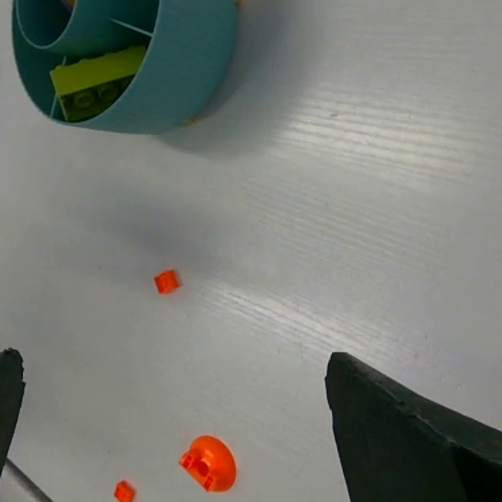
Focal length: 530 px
If the small green lego at (92,82) were picked up and set down at the orange lego at (209,460), which way would it have moved across the image: left or right?
right
In the robot's view, is the orange lego at (209,460) wider than 100 mm? (Y/N)
N
If the robot picked up the orange lego at (209,460), which way would it have to carry it in the image to reach the small green lego at (92,82), down or up?
up
